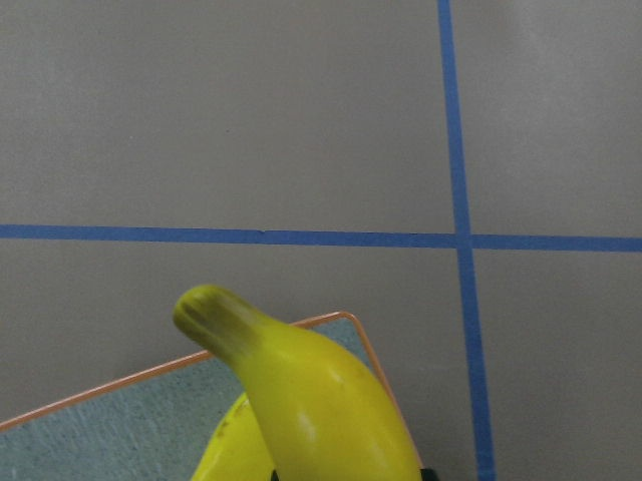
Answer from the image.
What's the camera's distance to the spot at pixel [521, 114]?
approximately 341 mm
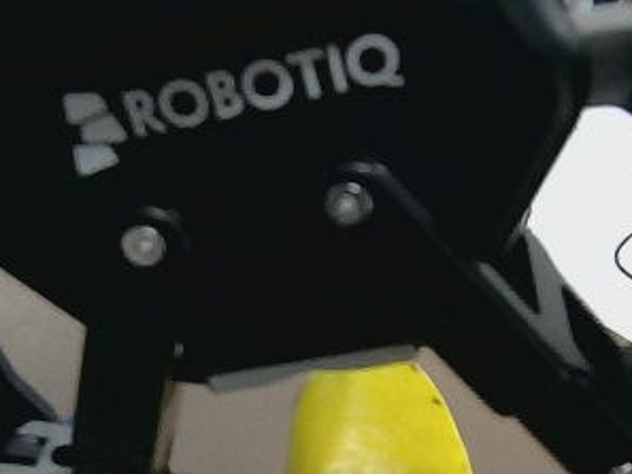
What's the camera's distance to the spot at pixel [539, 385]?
approximately 131 mm
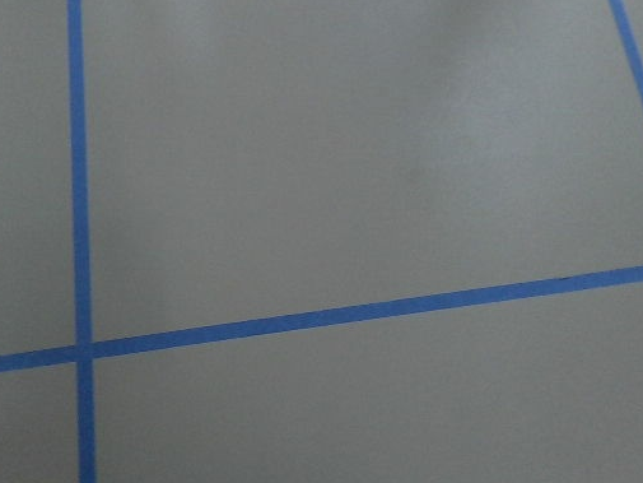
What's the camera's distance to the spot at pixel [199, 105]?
approximately 407 mm
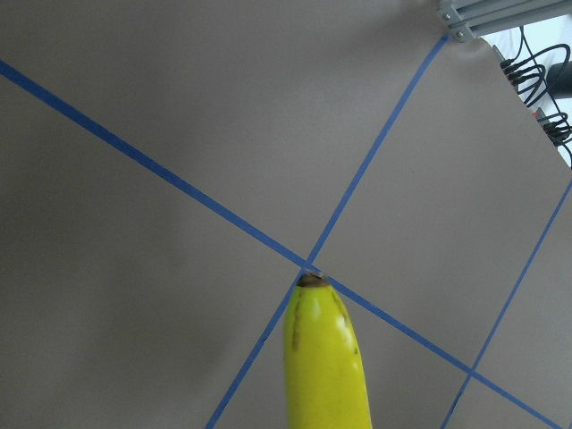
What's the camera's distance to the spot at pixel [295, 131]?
approximately 474 mm
